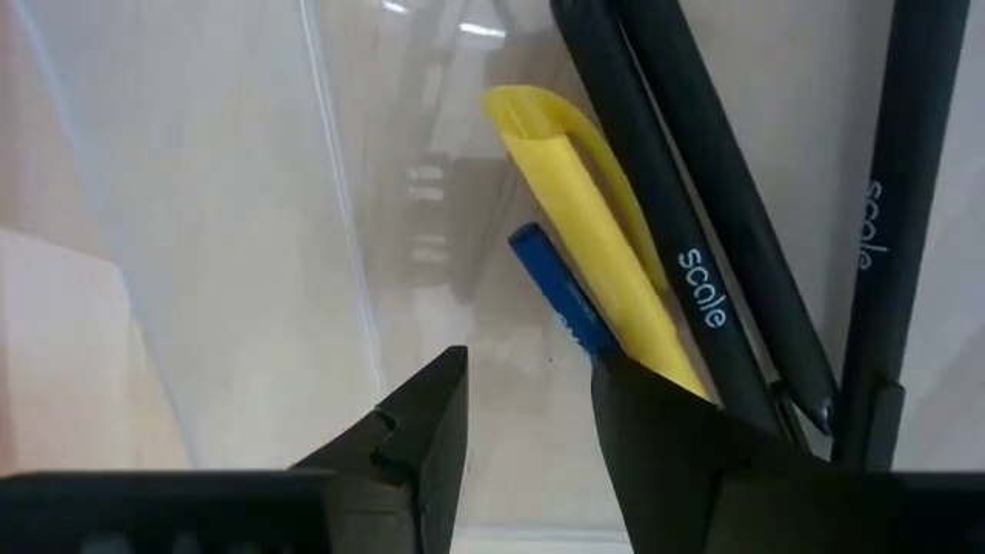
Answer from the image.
### What lateral correction lines the TCP up with the blue pen near (557, 296)? Answer in a sentence.
Relative to the jaws, the side-to-side position of the blue pen near (557, 296) is 0.4 centimeters right.

### From the wrist camera view, how far is the yellow pencil near (593, 231) from the fingertips? Answer in a sentence.
The straight-line distance between the gripper tips and the yellow pencil near (593, 231) is 3.2 centimeters.

### Q: Based on the wrist camera image, which vertical direction must the end effector shift to point directly at the blue pen near (557, 296)? Answer in a sentence.
Aiming the end effector at the blue pen near (557, 296) requires, in the camera image, a move up.

